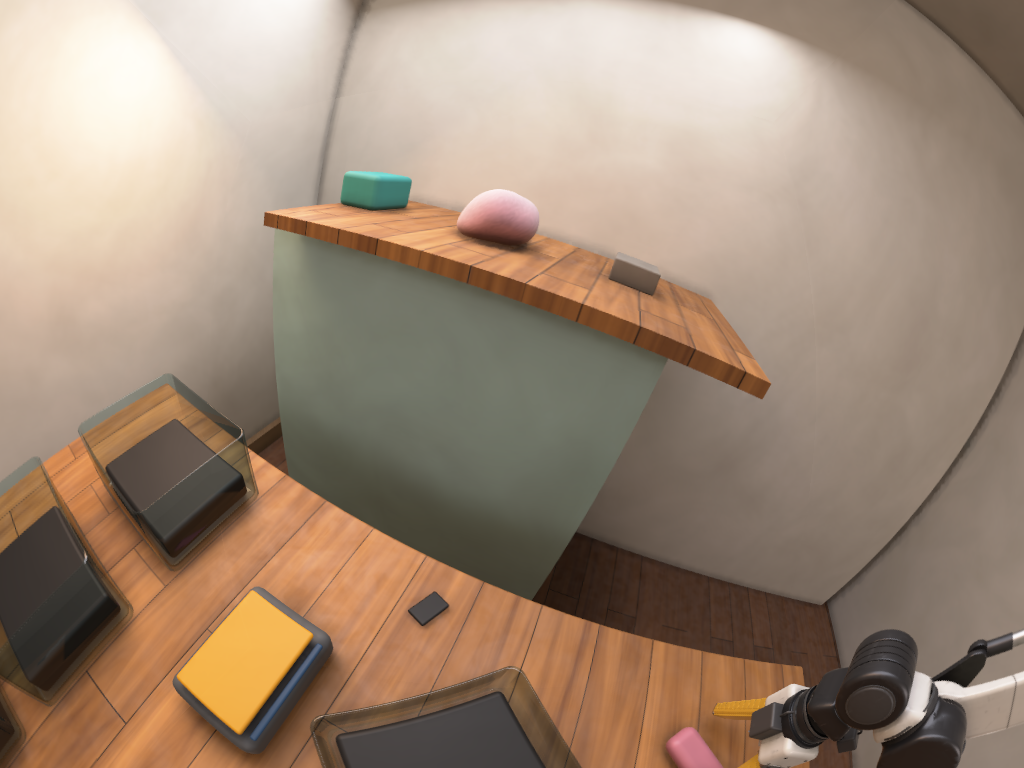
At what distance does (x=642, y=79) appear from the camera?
800 millimetres

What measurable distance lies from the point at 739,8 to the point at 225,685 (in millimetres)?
1694

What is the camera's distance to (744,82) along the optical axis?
2.312 ft

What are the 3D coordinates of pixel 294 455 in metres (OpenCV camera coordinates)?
(-0.718, 0.236, 1.127)

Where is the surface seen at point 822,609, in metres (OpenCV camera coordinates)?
(1.626, 1.181, 1.318)

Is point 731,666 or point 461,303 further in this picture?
point 461,303

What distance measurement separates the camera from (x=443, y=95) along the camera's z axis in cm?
97.2

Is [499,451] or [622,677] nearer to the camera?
[622,677]

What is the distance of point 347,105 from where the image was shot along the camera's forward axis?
105.7cm

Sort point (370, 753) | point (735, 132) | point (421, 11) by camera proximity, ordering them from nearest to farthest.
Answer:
point (370, 753) < point (735, 132) < point (421, 11)

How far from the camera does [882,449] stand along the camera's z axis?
0.973 meters

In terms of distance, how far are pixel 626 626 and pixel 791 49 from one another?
1.978 m

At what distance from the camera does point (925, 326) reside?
0.758 metres

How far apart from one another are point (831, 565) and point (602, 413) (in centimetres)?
162.5

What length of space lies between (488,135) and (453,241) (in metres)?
0.563

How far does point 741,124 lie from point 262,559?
1.409 meters

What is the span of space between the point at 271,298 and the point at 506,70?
1.140 m

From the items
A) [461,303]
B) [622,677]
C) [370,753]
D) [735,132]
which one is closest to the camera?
[370,753]

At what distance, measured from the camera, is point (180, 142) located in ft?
2.019

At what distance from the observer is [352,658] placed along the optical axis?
1.148 ft

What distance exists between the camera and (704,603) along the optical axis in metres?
1.325

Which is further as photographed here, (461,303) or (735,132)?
(735,132)

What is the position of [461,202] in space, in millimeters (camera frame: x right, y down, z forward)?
(-158, -569, 1119)
